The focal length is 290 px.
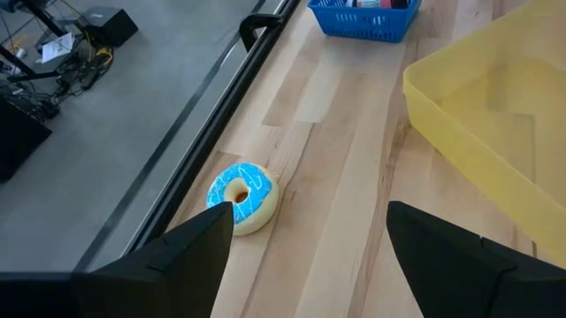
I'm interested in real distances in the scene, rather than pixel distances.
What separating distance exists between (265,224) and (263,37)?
0.33 metres

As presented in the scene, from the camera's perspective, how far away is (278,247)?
0.29m

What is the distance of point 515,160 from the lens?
0.900 feet

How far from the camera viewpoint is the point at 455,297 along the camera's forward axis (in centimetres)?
7.1

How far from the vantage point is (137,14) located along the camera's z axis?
9.557 ft

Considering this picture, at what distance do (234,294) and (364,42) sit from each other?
38.3 centimetres

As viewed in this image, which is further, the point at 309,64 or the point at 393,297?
the point at 309,64

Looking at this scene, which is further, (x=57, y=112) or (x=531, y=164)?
(x=57, y=112)

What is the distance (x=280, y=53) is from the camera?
1.545ft

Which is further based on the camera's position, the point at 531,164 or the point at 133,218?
the point at 133,218

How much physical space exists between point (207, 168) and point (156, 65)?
225.8 centimetres

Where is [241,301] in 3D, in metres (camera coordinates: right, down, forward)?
(-0.042, 0.134, 0.273)

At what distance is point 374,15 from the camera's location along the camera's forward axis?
15.34 inches

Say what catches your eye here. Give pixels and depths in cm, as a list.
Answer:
- blue-iced donut (241, 196): 32.5 cm

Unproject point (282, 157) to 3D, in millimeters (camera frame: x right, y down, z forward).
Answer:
(-3, -5, 354)

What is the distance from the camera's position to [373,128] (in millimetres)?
341

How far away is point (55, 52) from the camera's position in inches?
101.69

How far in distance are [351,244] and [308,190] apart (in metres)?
0.08
